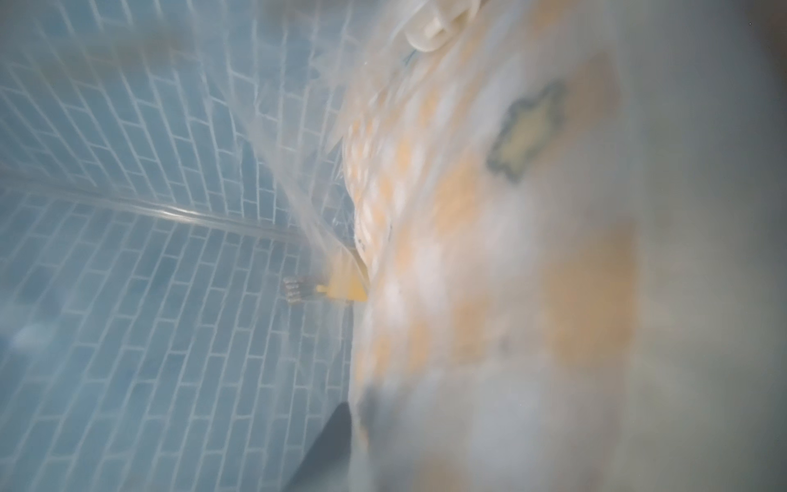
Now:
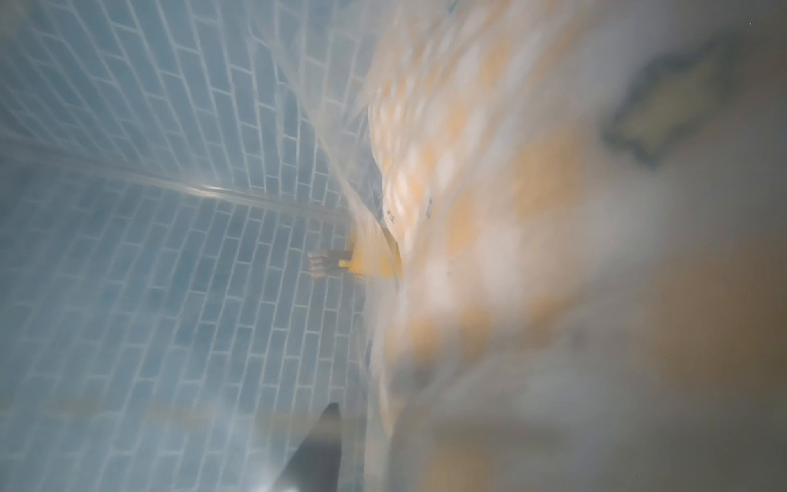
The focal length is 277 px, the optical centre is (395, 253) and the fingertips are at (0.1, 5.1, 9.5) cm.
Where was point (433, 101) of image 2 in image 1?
[387, 139]
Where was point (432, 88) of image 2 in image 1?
[388, 128]
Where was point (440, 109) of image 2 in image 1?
[392, 145]
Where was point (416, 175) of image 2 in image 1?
[378, 205]
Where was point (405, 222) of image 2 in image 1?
[373, 249]
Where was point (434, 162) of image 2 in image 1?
[391, 192]
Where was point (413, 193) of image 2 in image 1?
[377, 221]
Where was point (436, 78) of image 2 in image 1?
[392, 119]
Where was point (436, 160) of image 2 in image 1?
[392, 190]
